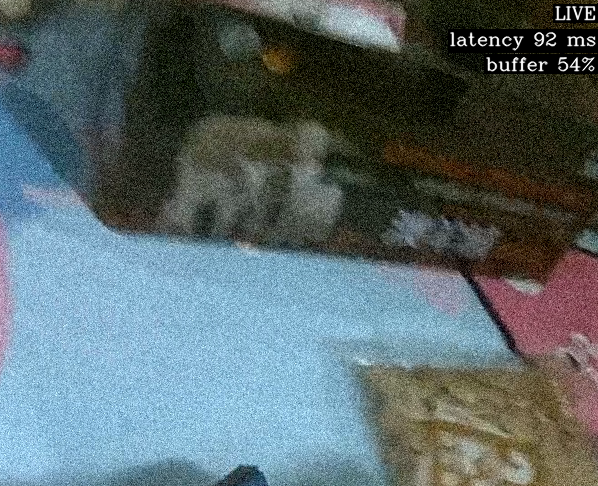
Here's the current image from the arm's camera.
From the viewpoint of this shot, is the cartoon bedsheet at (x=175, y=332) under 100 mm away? no
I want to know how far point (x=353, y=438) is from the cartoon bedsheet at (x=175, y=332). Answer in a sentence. Point (x=353, y=438) and the cartoon bedsheet at (x=175, y=332) sit about 60 mm from each other.
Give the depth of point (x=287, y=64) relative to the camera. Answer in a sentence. From where the picture was taken, point (x=287, y=64) is about 187 mm away.
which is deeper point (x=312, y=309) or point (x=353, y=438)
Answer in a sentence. Of point (x=312, y=309) and point (x=353, y=438), the more distant from the viewpoint is point (x=312, y=309).
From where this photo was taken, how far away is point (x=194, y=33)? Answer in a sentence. Along the camera's viewing axis, point (x=194, y=33) is 174 mm out.
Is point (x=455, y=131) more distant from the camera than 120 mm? yes
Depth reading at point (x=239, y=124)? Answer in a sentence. Along the camera's viewing axis, point (x=239, y=124) is 197 mm out.
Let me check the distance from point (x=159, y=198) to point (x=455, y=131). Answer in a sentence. In the real scene, point (x=159, y=198) and point (x=455, y=131) are separated by 97 mm, point to point.
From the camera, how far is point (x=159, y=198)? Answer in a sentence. From where the picture was taken, point (x=159, y=198) is about 208 mm away.
